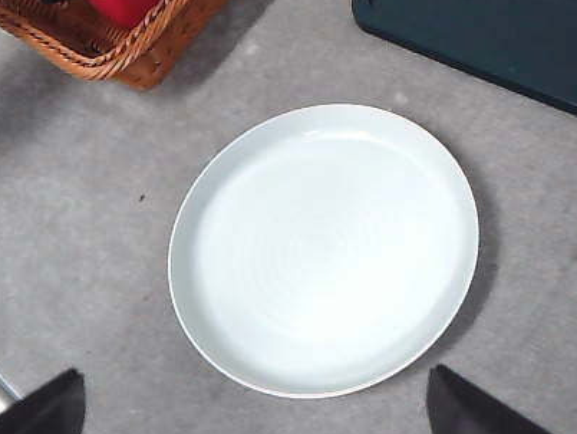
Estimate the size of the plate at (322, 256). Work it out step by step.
Physical size ≈ 18.4 cm
Opposite edges: (170, 251), (477, 251)
Size in pixels = 477 - 170 = 307 px
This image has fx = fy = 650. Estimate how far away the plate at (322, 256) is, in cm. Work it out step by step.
Depth = focal length · physical size / size in pixels = 650 · 18.4 / 307 = 39.0 cm
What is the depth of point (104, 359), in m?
0.415
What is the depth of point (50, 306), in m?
0.446
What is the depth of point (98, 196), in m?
0.473
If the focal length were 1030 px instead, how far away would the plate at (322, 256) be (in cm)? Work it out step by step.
Depth = focal length · physical size / size in pixels = 1030 · 18.4 / 307 = 61.7 cm
